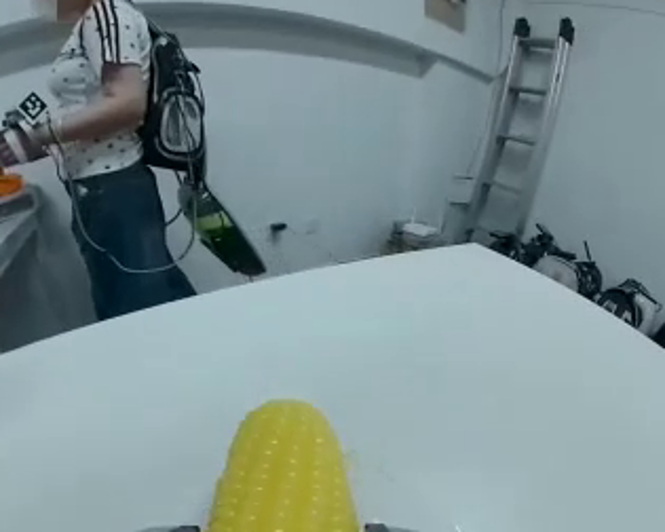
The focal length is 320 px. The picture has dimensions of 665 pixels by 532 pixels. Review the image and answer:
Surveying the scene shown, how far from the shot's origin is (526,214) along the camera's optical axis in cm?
230.5

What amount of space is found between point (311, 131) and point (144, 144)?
3.569 ft

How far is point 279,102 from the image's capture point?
158.3 centimetres

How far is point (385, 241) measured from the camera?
2318 millimetres

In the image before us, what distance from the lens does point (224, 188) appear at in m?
1.57

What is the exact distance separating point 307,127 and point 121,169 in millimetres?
1153

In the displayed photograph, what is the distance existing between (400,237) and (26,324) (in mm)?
2041

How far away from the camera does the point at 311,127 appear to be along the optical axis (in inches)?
68.02

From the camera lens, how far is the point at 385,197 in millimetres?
2177

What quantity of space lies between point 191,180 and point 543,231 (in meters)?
2.23

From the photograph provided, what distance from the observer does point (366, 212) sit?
7.002ft

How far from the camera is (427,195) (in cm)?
238.4

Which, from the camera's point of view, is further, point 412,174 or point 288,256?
point 412,174

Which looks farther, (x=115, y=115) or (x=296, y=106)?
(x=296, y=106)

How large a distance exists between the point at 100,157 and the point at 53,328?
3.454 ft

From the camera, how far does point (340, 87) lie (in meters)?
1.74

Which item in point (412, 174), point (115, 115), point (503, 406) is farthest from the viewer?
point (412, 174)

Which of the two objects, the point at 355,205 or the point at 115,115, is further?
the point at 355,205

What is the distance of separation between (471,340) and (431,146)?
2.23 metres

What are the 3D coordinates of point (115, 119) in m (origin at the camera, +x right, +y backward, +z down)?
(-0.482, -0.659, -0.377)

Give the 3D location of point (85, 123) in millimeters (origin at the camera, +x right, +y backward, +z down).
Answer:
(-538, -620, -368)

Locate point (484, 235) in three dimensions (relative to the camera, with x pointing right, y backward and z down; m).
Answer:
(1.218, -2.600, -0.285)

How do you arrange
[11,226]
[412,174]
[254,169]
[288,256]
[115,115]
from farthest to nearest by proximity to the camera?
[412,174]
[288,256]
[254,169]
[11,226]
[115,115]
